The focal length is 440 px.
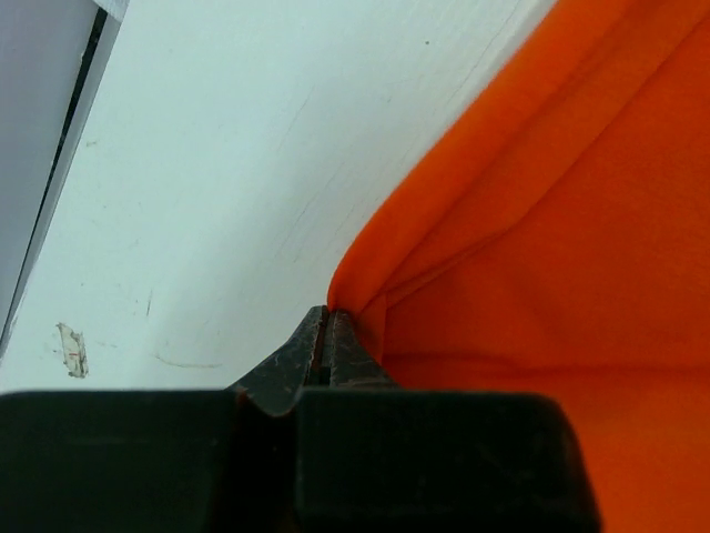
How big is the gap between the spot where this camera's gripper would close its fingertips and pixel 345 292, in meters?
0.015

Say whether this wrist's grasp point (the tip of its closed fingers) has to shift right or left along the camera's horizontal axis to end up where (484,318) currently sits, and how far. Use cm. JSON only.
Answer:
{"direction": "right", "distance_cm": 4.6}

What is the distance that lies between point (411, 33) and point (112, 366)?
207mm

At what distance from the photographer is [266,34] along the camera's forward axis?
0.158m

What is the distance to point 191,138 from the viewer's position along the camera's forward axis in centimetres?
18.0

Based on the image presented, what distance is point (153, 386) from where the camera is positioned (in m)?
0.211

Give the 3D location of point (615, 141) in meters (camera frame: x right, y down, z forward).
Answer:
(0.068, -0.033, 0.110)

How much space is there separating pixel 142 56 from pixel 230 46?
5.0 centimetres

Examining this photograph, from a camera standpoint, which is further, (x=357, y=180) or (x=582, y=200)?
(x=357, y=180)

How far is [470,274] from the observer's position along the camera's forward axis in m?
0.128

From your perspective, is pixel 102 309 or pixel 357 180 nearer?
pixel 357 180

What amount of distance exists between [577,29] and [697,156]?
42mm

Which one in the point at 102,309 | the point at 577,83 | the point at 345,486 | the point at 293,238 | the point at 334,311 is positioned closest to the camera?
the point at 345,486

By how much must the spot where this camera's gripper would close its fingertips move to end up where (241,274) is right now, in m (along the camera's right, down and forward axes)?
(-0.037, -0.015, 0.028)

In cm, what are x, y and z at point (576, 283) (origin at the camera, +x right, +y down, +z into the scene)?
(6.2, 0.3, 11.7)

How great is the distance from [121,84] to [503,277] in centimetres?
18.5

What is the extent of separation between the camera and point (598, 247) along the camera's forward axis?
0.114 m

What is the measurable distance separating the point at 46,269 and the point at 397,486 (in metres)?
0.271

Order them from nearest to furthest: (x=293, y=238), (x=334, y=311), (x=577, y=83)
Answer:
1. (x=577, y=83)
2. (x=334, y=311)
3. (x=293, y=238)

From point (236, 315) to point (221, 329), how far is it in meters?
0.011

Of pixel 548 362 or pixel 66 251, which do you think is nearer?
pixel 548 362

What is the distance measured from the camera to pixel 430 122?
13.5cm

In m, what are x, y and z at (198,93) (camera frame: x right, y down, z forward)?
(-0.061, -0.072, 0.176)

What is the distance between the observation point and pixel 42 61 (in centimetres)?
22.5

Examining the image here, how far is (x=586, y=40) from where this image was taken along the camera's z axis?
0.107 meters

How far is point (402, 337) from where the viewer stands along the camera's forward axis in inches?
5.51

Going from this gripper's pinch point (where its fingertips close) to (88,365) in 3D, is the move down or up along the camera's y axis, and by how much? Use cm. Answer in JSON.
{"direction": "down", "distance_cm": 3.4}
